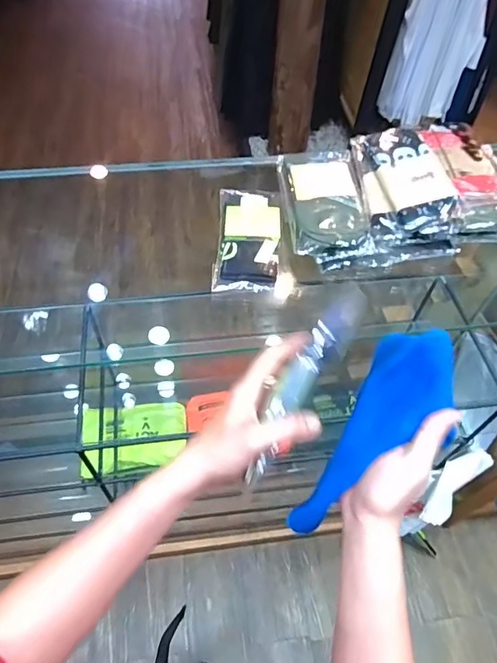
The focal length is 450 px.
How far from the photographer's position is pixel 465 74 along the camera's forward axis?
2.32m

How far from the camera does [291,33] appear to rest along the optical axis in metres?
2.21

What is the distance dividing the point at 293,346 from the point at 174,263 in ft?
7.00

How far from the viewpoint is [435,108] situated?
2.43 metres

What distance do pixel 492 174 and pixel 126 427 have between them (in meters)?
1.05

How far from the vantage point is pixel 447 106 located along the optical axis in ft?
7.97

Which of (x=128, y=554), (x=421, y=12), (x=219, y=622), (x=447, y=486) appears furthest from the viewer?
(x=421, y=12)

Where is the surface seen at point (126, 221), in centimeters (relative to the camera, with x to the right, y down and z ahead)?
(-64.7, -57.6, 238.5)

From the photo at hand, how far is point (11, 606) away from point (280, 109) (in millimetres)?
2568

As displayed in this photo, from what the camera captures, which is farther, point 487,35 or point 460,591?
point 487,35

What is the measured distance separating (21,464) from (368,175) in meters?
1.46

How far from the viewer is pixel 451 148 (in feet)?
2.40

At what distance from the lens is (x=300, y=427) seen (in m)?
0.37

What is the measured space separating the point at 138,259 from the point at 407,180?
1.83 metres

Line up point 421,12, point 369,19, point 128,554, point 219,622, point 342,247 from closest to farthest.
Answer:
point 128,554 < point 342,247 < point 219,622 < point 421,12 < point 369,19

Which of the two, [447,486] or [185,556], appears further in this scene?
[185,556]

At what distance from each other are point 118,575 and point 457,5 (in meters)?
2.55

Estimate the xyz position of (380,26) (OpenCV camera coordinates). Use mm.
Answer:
(616, -1436, 2270)

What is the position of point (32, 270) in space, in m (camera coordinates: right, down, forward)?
(-1.061, -0.296, 2.184)

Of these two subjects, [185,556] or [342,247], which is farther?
[185,556]

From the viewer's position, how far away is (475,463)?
1.10 m

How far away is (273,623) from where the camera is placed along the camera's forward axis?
1334 millimetres

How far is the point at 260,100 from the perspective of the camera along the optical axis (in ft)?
8.41
